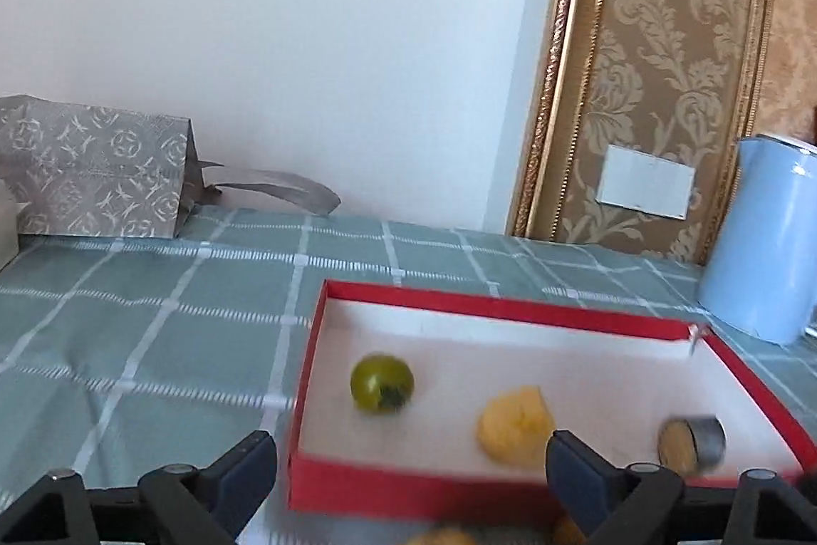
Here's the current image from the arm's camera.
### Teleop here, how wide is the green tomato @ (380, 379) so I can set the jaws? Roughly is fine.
approx. 3 centimetres

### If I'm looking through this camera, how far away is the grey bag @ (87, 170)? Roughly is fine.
approx. 43 centimetres

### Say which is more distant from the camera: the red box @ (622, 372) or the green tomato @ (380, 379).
the red box

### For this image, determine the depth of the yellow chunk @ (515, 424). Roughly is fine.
approx. 27 centimetres

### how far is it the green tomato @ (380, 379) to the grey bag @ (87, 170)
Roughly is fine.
approx. 37 centimetres

